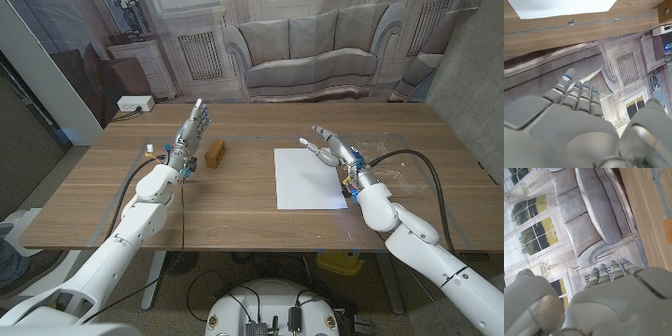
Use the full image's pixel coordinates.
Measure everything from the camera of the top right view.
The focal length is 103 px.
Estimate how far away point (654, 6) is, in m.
0.35
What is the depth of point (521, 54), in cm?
50.0
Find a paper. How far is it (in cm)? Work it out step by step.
Location: (563, 7)
Edges: (514, 9), (609, 9)
Span in pixels = 609 - 514 = 95 px
Physical span: about 21.5 cm
Depth = focal length * physical span / span in pixels = 103 * 21.5 / 95 = 23.3 cm
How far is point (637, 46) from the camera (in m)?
0.75
